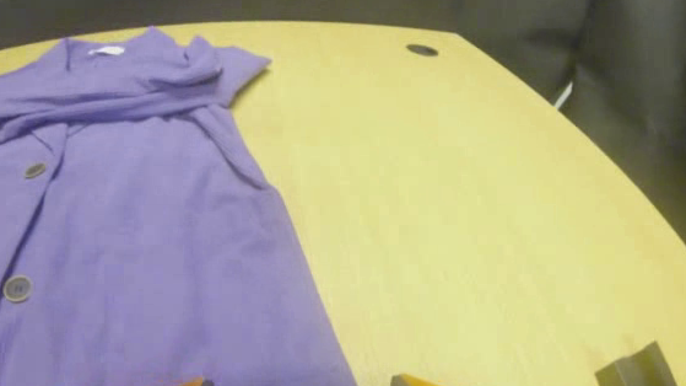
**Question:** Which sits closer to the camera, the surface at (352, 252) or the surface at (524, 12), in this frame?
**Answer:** surface at (352, 252)

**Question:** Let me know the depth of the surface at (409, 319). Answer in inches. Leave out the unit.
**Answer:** 8.7

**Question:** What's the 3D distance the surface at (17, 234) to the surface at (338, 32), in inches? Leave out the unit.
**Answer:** 23.1

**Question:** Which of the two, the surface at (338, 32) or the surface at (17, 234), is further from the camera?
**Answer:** surface at (338, 32)

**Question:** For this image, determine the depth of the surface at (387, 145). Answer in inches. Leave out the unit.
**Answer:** 14.2

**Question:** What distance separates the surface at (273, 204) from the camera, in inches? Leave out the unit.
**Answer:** 10.6

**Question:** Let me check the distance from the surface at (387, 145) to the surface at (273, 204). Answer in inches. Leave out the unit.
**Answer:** 5.6

